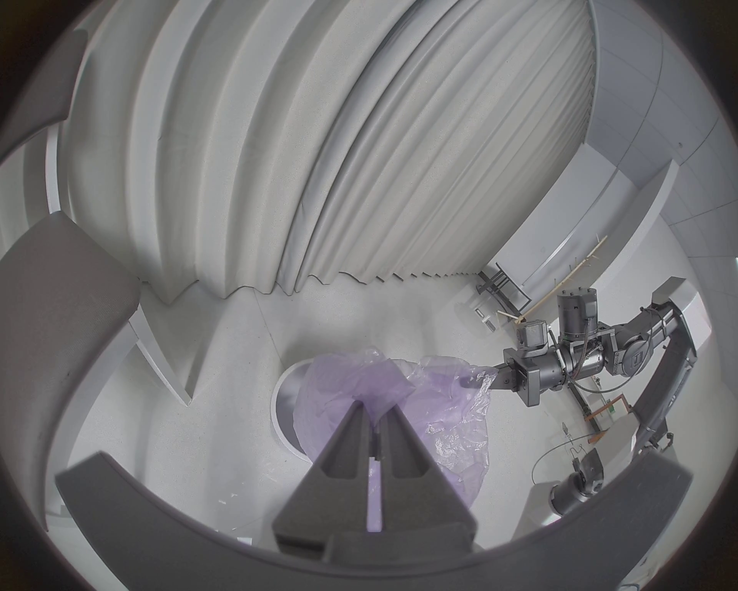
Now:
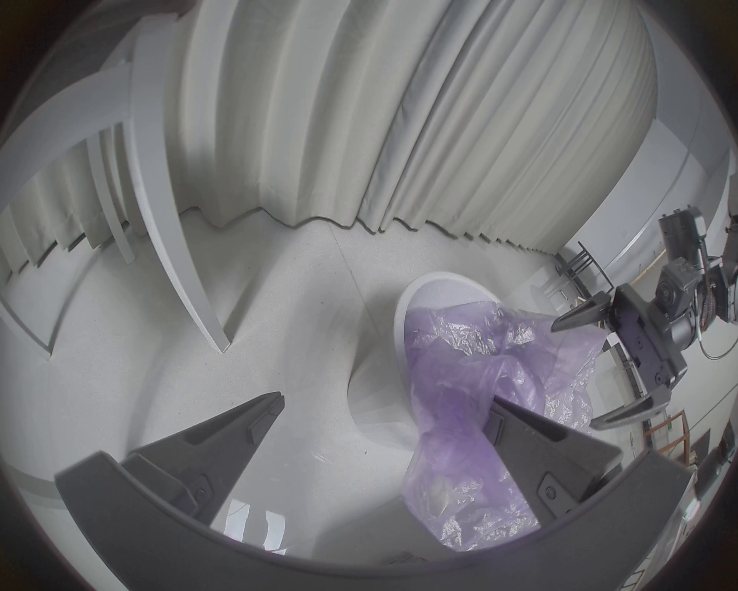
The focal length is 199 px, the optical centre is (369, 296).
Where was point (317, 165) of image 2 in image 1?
[239, 253]
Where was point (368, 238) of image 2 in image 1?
[285, 300]
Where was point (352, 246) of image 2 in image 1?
[272, 310]
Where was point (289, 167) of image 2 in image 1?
[217, 259]
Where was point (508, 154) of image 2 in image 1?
[405, 215]
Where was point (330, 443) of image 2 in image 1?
[263, 457]
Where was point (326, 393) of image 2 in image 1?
[257, 426]
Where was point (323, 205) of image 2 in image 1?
[247, 278]
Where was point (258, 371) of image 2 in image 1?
[212, 415]
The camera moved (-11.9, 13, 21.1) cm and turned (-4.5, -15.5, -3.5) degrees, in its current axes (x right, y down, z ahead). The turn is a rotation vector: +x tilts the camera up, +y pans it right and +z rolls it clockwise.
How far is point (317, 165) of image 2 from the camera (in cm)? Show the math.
Same point in image 1: (239, 253)
Lens distortion: too large to triangulate
Estimated depth ≈ 46.2 cm
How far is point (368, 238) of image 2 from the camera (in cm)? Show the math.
Same point in image 1: (285, 300)
Lens distortion: small
Corrected for the turn = (285, 300) rotated by (4.5, 15.5, 3.5) degrees = (343, 281)
Disparity in y = 281 - 238 = 43 px
Pixels from centre = 281 - 296 = -15 px
Depth = (focal length * move down - pixels from centre * move ahead) / disparity = (199 * 13 - (-15) * 21.1) / 43 = (2587 - (-316.5)) / 43 = 2903.5 / 43 = 67.5 cm
